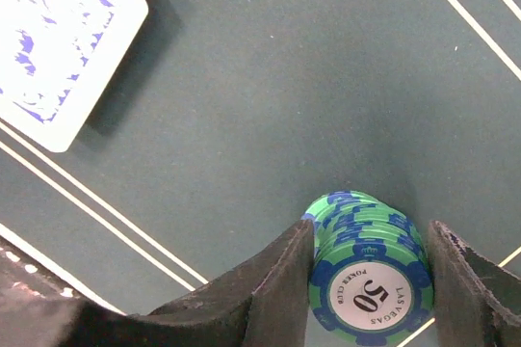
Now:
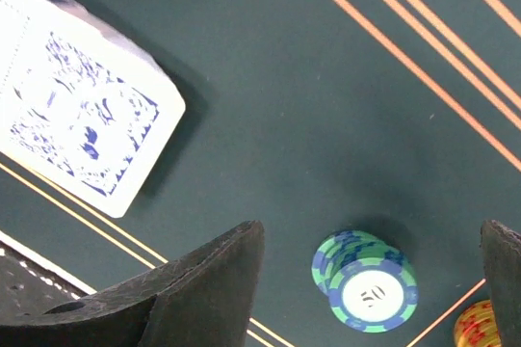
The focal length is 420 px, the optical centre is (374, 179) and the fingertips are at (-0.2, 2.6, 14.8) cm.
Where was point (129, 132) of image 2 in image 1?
[75, 40]
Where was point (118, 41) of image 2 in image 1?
out of view
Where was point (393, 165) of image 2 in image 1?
[404, 109]
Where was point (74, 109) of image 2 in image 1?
[4, 4]
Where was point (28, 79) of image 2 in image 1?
out of view
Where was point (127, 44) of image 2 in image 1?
out of view
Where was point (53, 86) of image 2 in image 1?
out of view
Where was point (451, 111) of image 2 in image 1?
[479, 43]
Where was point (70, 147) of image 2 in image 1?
[0, 57]
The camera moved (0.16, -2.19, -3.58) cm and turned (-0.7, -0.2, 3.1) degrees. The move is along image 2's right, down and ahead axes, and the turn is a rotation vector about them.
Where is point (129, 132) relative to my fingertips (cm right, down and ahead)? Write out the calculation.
Same point in image 1: (75, 40)
Lens distortion: small
With the camera's turn undone = (75, 40) rotated by (0.7, 0.2, -3.1) degrees = (69, 51)
Shift in y = 51 - 132 = -81 px
Pixels from centre = 51 - 179 = -128 px
Depth = (focal length * move down - pixels from centre * move ahead) / shift = (420 * (-2.19) - (-128) * (-3.58)) / (-81) = (-919.8 - 458.24) / (-81) = -1378.04 / (-81) = 17.0 cm
Right of the camera = (x - centre x) * depth / focal length = (129 - 374) * 17.0 / 420 = -9.9 cm
Down from the camera = (y - centre y) * depth / focal length = (132 - 179) * 17.0 / 420 = -1.9 cm
From the fingertips = (right, down, depth) - fingertips = (-9.9, -1.9, 17.0) - (-0.2, 2.6, 14.8) = (-9.7, -4.5, 2.2) cm
Between the fingers? no
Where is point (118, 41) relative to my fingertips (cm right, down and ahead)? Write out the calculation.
Same point in image 1: out of view, so can't triangulate
Depth ≈ 16.2 cm
Right of the camera = (x - centre x) * depth / focal length = (118 - 374) * 16.2 / 420 = -9.9 cm
Down from the camera = (y - centre y) * depth / focal length = (41 - 179) * 16.2 / 420 = -5.3 cm
From the fingertips = (right, down, depth) - fingertips = (-9.9, -5.3, 16.2) - (-0.2, 2.6, 14.8) = (-9.7, -7.9, 1.4) cm
Between the fingers? no
